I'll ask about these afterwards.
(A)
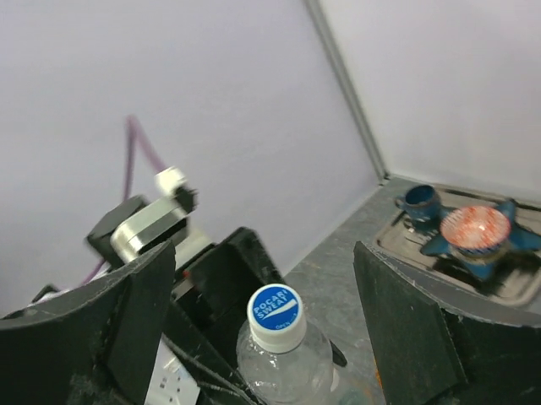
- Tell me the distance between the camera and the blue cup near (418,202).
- Depth: 0.828 m.
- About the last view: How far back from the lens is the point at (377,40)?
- Roughly 0.763 m.
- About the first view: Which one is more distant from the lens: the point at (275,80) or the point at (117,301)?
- The more distant is the point at (275,80).
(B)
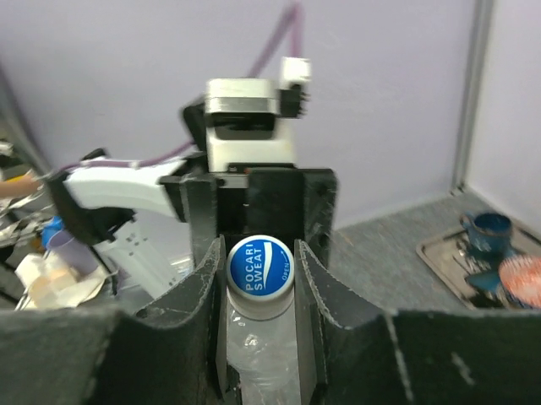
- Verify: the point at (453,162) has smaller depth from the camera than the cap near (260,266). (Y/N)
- N
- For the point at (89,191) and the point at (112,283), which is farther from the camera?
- The point at (112,283), I'd say.
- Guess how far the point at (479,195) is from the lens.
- It's about 0.895 m away.
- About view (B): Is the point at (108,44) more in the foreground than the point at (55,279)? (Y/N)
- Y
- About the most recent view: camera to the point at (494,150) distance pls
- I'd say 0.817 m.
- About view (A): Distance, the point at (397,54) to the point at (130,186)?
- It comes to 0.673 m.
